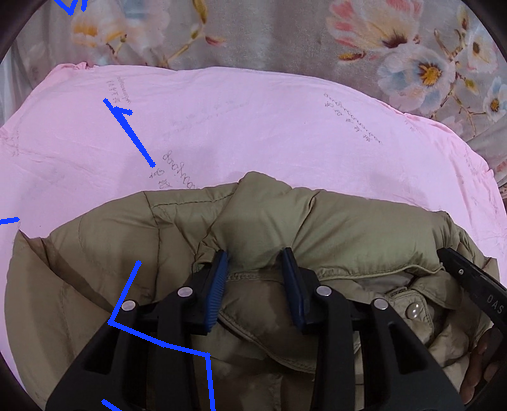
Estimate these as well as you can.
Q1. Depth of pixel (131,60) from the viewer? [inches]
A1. Approx. 10.3 in

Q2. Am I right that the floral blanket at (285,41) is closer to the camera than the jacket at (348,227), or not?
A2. No

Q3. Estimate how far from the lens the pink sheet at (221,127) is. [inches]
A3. Approx. 7.9 in

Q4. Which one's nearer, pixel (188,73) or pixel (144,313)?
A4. Pixel (144,313)

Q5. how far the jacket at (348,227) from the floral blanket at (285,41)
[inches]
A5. Approx. 12.9 in

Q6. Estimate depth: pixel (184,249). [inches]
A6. Approx. 4.3 in

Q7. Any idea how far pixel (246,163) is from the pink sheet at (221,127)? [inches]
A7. Approx. 2.4 in

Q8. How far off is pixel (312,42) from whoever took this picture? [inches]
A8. Approx. 9.4 in

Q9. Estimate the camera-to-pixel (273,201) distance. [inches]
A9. Approx. 4.7 in

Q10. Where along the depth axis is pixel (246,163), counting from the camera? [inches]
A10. Approx. 7.0 in

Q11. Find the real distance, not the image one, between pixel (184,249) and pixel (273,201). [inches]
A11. Approx. 2.4 in

